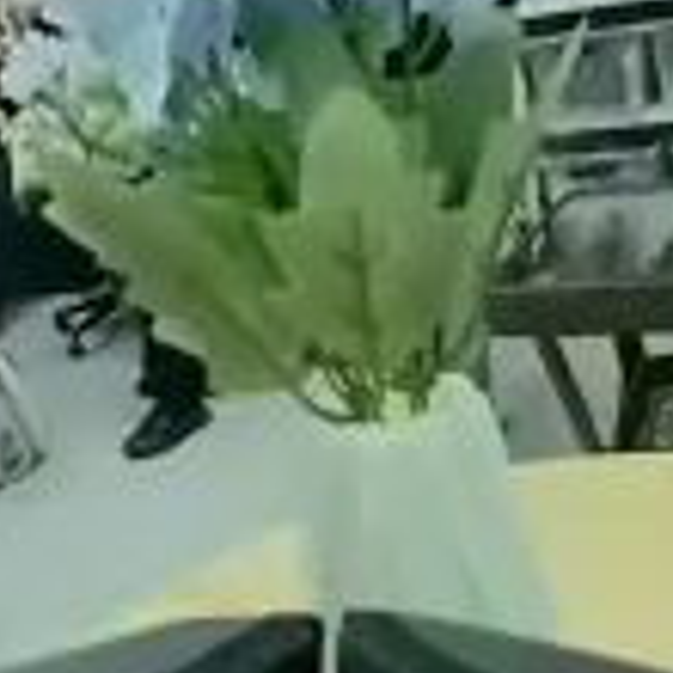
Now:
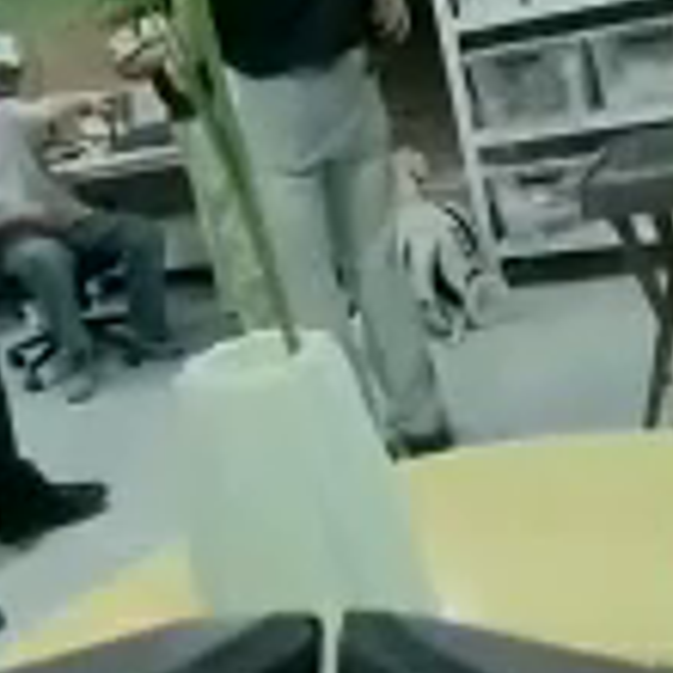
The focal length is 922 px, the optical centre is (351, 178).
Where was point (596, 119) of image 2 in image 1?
[654, 113]
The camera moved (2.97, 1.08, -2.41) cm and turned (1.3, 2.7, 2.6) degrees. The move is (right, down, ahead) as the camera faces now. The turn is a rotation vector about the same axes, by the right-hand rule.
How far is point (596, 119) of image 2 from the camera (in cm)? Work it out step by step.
Match in image 1: (654, 113)
Lens distortion: too large to triangulate
Estimated depth ≈ 315.0 cm
